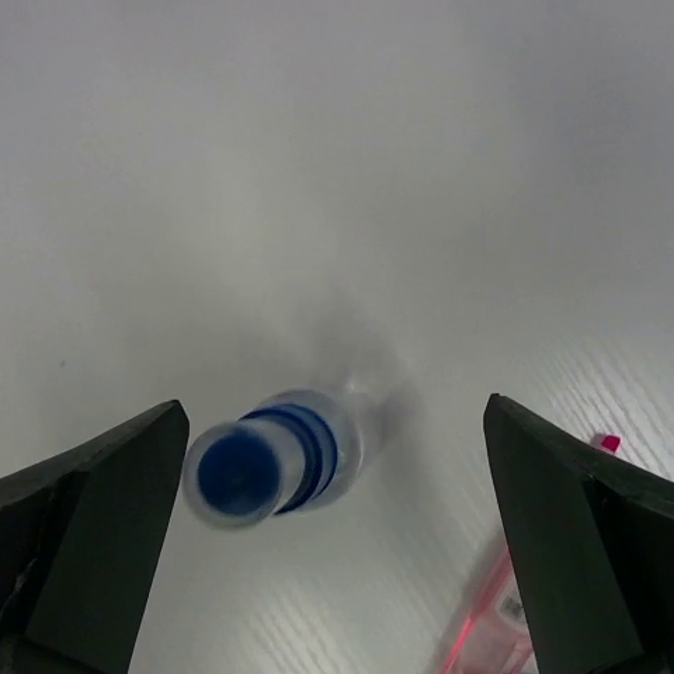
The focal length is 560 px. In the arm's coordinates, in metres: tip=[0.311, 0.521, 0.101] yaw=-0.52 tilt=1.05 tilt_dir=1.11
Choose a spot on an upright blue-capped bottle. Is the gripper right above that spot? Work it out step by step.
Upright blue-capped bottle: at (274, 464)
Going straight down, the gripper lands at: (334, 412)
Offset right in the image ≈ -0.002 m
Offset up in the image ≈ -0.011 m
Image right, in the arm's axes = (cos(yaw), sin(yaw)) = (cos(-0.52), sin(-0.52)) = (0.868, -0.497)
Image up, in the arm's axes = (-sin(yaw), cos(yaw)) = (0.497, 0.868)
Move = offset right · image right + offset up · image up = -0.002 · (0.868, -0.497) + (-0.011) · (0.497, 0.868) = (-0.007, -0.009) m
Target = tip + move = (0.311, 0.521) + (-0.007, -0.009) = (0.304, 0.512) m
Distance to move = √((-0.007)² + (-0.009)²) = 0.011 m
Lined up (within 0.02 m)? 0.011 < 0.02, so yes
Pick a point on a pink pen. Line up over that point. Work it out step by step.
Pink pen: at (499, 619)
Going straight down, the gripper lands at: (334, 412)
Offset right in the image ≈ 0.049 m
Offset up in the image ≈ -0.071 m
Image right, in the arm's axes = (cos(yaw), sin(yaw)) = (cos(-0.52), sin(-0.52)) = (0.868, -0.497)
Image up, in the arm's axes = (-sin(yaw), cos(yaw)) = (0.497, 0.868)
Move = offset right · image right + offset up · image up = 0.049 · (0.868, -0.497) + (-0.071) · (0.497, 0.868) = (0.007, -0.086) m
Target = tip + move = (0.311, 0.521) + (0.007, -0.086) = (0.318, 0.435) m
Distance to move = √(0.007² + (-0.086)²) = 0.086 m
Already lined up (within 0.02 m)? 0.086 ≥ 0.02, so no
